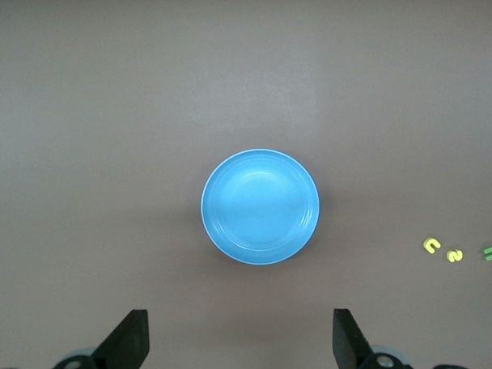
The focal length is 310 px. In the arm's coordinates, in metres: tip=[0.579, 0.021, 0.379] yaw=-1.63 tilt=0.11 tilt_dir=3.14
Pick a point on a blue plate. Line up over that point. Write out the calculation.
Blue plate: pixel (260, 198)
Spot straight below the gripper: (253, 191)
Gap right in the image ≈ 0.010 m
Gap up in the image ≈ -0.013 m
Image right, in the arm's axes = (cos(yaw), sin(yaw)) = (cos(-1.63), sin(-1.63)) = (-0.059, -0.998)
Image up, in the arm's axes = (-sin(yaw), cos(yaw)) = (0.998, -0.059)
Move = gap right · image right + gap up · image up = 0.010 · (-0.059, -0.998) + (-0.013) · (0.998, -0.059) = (-0.014, -0.009) m
Goal = tip + move = (0.579, 0.021) + (-0.014, -0.009) = (0.565, 0.012) m
Length of the move = √((-0.014)² + (-0.009)²) = 0.017 m
Already lined up (within 0.02 m)? 0.017 < 0.02, so yes
